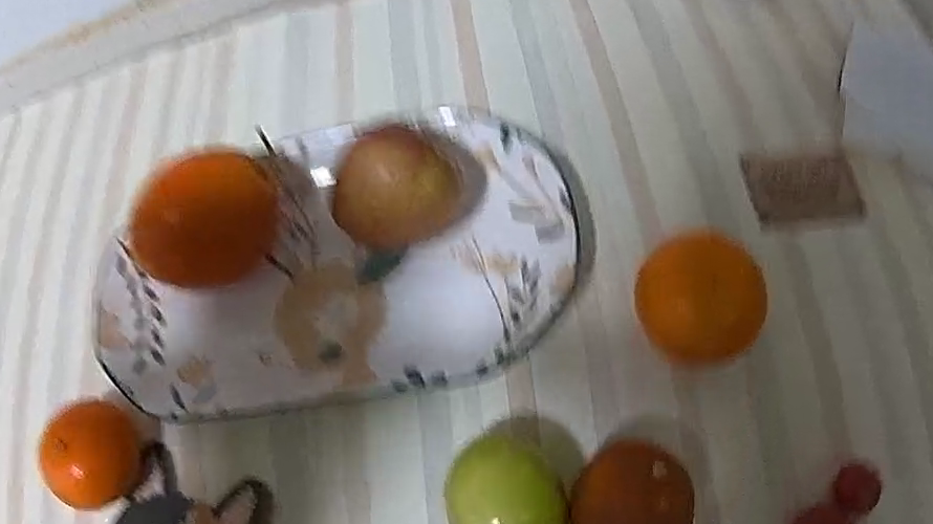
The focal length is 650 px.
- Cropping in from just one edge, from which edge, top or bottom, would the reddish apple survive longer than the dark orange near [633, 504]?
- Bottom.
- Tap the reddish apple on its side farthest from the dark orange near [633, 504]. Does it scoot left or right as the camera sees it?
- Right.
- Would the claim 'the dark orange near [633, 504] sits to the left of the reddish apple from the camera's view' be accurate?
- No.
